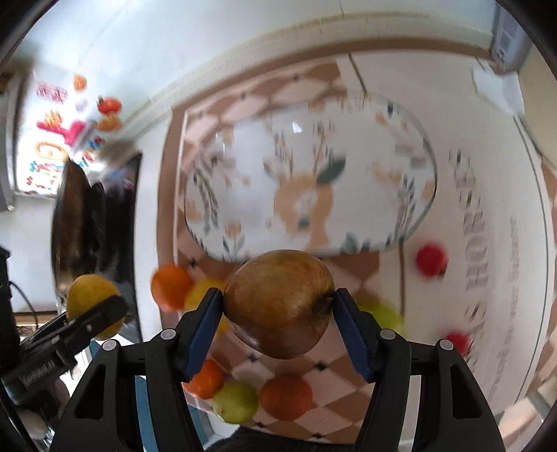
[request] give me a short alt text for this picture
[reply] gripper holding a reddish-brown fruit near a plate
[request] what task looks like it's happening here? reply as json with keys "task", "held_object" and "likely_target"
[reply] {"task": "picking up fruit and probably placing it on a plate", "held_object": "reddish-brown round fruit", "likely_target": "white patterned plate"}
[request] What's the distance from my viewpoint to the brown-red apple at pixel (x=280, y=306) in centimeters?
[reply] 10.0cm
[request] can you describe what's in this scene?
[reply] a black gripper is holding a shiny reddish-brown round fruit in front of a large white plate with a leafy pattern. the plate sits on a tan and white diamond-patterned cloth, with more red, orange, yellow and green fruit scattered nearby. a hand at the left edge is holding another orange-yellow round item.
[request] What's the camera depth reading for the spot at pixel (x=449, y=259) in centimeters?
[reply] 15.7cm
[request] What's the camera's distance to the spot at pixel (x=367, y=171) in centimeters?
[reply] 19.0cm
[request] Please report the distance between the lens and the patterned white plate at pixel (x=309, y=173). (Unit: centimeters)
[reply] 21.4cm
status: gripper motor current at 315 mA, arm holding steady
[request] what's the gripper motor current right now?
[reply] the gripper motor current is 315 mA.
